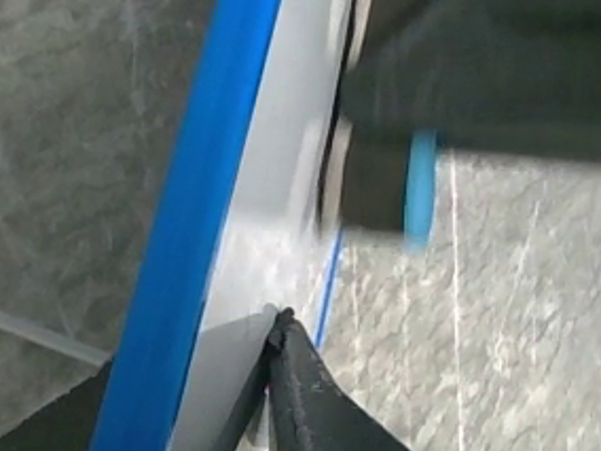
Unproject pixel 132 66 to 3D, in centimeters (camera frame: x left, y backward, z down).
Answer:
(5.4, -26.5, -5.1)

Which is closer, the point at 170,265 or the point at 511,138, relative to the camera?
the point at 170,265

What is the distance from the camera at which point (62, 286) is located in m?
0.242

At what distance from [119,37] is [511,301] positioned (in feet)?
0.847

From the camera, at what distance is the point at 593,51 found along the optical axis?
15.7 centimetres

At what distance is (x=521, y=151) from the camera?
0.534ft

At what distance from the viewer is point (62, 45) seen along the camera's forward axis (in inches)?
9.72

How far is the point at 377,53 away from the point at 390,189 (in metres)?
0.027

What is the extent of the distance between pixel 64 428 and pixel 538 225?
0.401 meters

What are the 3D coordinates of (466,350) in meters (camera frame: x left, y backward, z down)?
(-0.079, -0.400, 0.060)

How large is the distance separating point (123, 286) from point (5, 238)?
0.043 metres

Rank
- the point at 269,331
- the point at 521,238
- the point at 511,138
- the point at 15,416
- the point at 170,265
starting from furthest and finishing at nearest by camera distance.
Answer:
the point at 521,238 > the point at 15,416 > the point at 511,138 > the point at 269,331 > the point at 170,265

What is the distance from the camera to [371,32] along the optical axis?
0.567ft

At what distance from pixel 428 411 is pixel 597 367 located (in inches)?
7.02

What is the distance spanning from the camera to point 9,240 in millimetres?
230

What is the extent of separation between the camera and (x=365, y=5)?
6.81 inches

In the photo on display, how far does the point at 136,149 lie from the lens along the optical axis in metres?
0.265

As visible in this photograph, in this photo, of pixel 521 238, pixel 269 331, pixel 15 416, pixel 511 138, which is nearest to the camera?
pixel 269 331

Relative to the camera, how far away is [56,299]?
240mm

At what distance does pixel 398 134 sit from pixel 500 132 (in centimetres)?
2.0

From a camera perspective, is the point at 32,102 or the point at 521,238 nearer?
the point at 32,102

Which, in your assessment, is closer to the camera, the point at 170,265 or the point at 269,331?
the point at 170,265

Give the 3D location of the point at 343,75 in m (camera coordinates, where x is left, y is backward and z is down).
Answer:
(-0.009, -0.170, -0.031)
